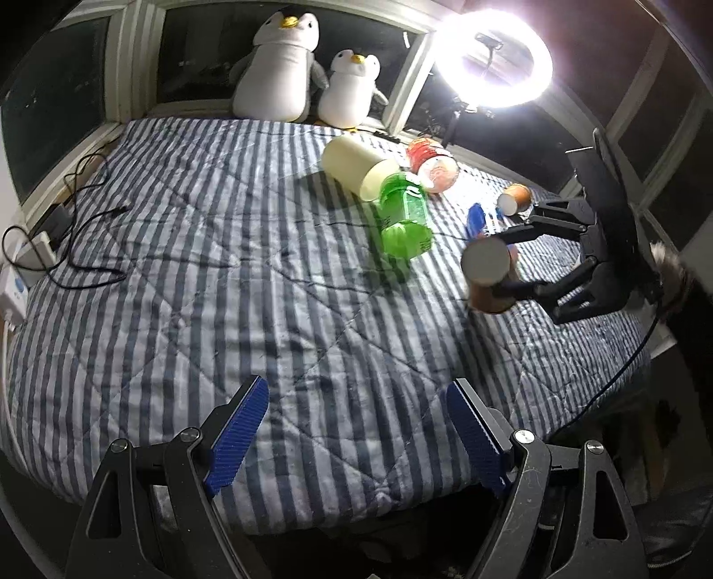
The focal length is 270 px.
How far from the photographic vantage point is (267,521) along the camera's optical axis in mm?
147

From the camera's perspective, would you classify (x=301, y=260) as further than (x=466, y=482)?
Yes

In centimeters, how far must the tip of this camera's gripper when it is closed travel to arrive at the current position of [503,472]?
8.2

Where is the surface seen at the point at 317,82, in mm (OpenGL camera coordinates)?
(-90, 494, -462)

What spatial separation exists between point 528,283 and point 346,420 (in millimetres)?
203

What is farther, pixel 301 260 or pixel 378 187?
pixel 378 187

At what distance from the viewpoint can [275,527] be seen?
0.147 metres

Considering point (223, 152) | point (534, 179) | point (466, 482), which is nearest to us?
point (466, 482)

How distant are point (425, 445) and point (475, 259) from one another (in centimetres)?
18.4

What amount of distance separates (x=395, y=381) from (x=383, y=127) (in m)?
0.698

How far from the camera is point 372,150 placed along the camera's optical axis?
0.346 metres

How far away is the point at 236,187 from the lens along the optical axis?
32.6 cm

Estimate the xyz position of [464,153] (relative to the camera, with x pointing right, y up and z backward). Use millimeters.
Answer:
(345, 486, -748)

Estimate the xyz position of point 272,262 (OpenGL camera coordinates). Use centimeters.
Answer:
(-8.9, 4.2, -27.2)

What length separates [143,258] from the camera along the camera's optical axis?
22.3cm

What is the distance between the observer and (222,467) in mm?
68

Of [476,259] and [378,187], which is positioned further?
[378,187]

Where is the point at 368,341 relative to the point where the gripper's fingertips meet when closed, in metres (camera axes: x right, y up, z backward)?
(0.010, -0.001, -0.125)

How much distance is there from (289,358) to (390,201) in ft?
0.749

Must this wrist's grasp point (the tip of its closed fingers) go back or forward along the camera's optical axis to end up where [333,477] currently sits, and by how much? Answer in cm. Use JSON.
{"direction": "forward", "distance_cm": 5.0}

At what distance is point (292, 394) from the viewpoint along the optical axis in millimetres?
207

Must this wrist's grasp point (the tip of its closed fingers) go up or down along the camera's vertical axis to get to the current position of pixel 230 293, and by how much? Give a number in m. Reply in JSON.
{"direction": "up", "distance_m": 0.044}

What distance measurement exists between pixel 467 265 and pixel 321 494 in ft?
0.805

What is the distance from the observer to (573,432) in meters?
0.270

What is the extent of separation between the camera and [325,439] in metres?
0.195

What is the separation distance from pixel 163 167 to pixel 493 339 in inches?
21.32

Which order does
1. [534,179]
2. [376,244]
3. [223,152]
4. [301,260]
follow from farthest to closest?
[534,179] → [223,152] → [376,244] → [301,260]
